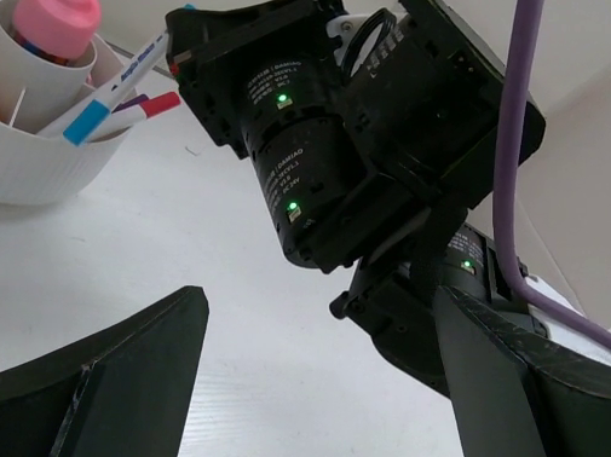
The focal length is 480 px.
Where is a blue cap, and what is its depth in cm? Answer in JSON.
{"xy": [96, 113], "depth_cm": 29.3}
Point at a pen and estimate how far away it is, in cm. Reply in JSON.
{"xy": [133, 115], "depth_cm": 34.5}
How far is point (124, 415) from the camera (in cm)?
9.3
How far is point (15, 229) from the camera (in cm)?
34.7
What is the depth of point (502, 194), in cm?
17.0
